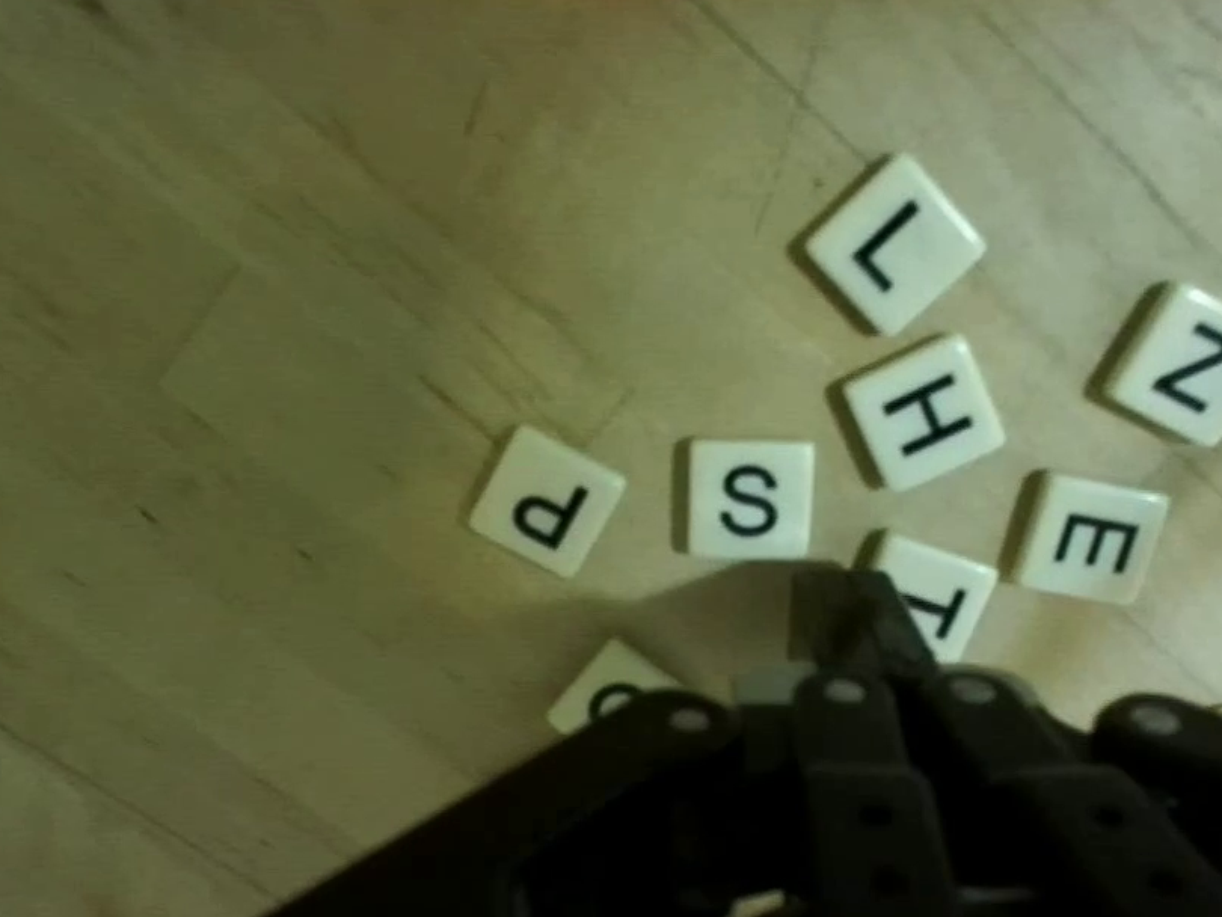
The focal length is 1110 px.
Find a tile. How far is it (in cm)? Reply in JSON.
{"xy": [893, 248], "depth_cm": 15.6}
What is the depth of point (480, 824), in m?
0.102
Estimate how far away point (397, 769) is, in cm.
19.0
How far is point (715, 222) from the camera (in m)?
0.159
